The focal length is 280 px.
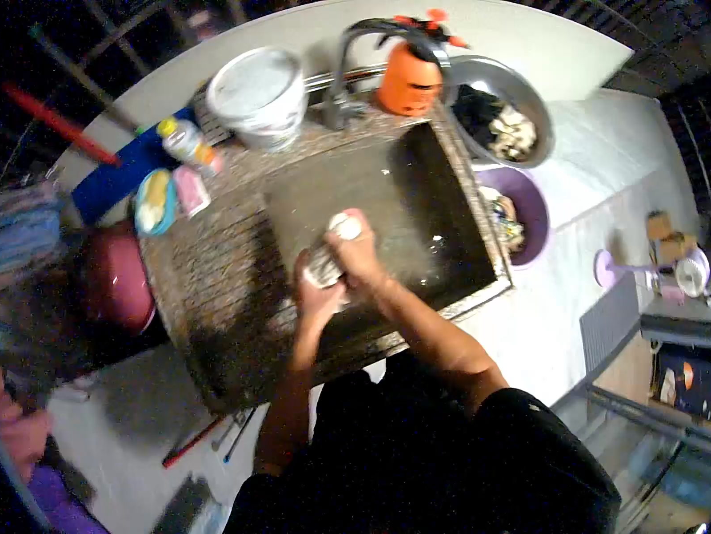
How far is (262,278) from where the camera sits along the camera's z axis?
24.47 inches

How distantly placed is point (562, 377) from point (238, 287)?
211.1 centimetres

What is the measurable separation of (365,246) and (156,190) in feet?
1.646

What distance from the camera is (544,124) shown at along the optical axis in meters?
0.684

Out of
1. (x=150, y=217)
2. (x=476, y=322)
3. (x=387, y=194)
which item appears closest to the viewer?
(x=150, y=217)

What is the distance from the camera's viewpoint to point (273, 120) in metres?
0.424

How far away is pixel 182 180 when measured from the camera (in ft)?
1.663

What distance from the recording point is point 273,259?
0.629 m

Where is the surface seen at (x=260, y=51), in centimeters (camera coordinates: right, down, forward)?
(-18.9, -40.5, 37.5)

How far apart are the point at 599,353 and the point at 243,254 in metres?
2.514

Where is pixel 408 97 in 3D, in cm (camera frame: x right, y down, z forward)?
(10.5, -35.5, 48.8)

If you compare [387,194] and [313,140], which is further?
[387,194]

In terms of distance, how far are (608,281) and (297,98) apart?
92.70 inches

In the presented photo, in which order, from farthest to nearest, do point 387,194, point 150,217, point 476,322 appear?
point 476,322
point 387,194
point 150,217

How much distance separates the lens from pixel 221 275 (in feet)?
2.017

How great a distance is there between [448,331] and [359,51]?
2.327 feet

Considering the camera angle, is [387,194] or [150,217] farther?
[387,194]

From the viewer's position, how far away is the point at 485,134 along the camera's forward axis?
0.701m

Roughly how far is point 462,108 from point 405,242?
0.460 m

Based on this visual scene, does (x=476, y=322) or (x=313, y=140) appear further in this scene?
(x=476, y=322)

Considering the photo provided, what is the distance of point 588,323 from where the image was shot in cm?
147.4

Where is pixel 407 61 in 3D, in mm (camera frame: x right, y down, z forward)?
(93, -397, 412)

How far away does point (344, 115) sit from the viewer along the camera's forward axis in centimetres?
52.1
